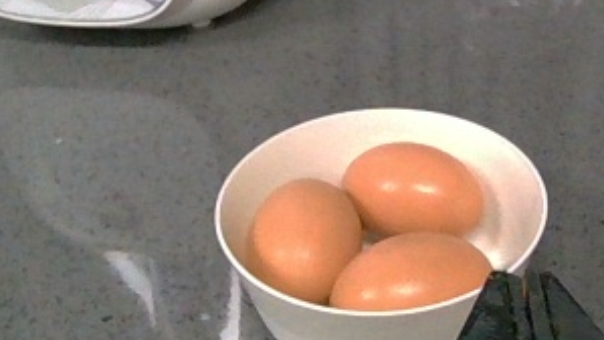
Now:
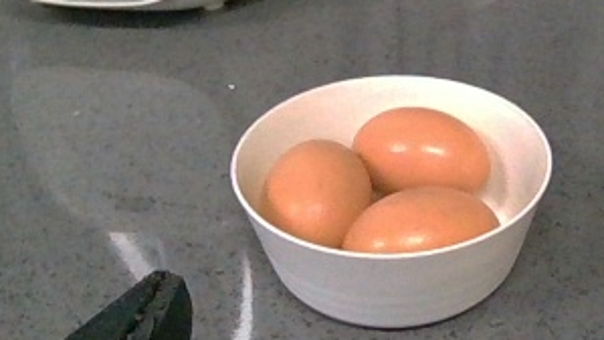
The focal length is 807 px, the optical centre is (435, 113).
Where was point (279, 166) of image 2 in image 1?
[265, 211]
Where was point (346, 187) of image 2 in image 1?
[335, 231]
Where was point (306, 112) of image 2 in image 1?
[293, 148]
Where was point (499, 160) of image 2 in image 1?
[493, 198]
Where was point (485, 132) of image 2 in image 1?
[479, 169]
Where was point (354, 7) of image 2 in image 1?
[345, 22]
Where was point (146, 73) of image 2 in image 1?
[131, 96]
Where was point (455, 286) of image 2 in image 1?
[447, 339]
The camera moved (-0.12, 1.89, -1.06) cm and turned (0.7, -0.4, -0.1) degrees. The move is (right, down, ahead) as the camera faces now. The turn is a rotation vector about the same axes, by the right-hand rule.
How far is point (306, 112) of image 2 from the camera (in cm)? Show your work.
Match in image 1: (293, 148)
Lens distortion: small
Without the rotation = (293, 148) rotated by (-0.7, 0.4, 0.1) degrees = (299, 158)
Parallax in y = 158 - 112 = 46 px
Pixels from centre = 158 - 113 = 45 px
Depth = (focal length * move down - pixels from centre * move ahead) / parallax = (807 * 1.89 - 45 * (-1.06)) / 46 = (1525.23 - (-47.7)) / 46 = 1572.93 / 46 = 34.2 cm
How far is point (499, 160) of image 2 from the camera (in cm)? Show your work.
Match in image 1: (493, 198)
Lens distortion: small
Without the rotation = (493, 198) rotated by (-0.7, 0.4, 0.1) degrees = (499, 208)
Parallax in y = 208 - 160 = 48 px
Pixels from centre = 208 - 113 = 95 px
Depth = (focal length * move down - pixels from centre * move ahead) / parallax = (807 * 1.89 - 95 * (-1.06)) / 48 = (1525.23 - (-100.7)) / 48 = 1625.93 / 48 = 33.9 cm
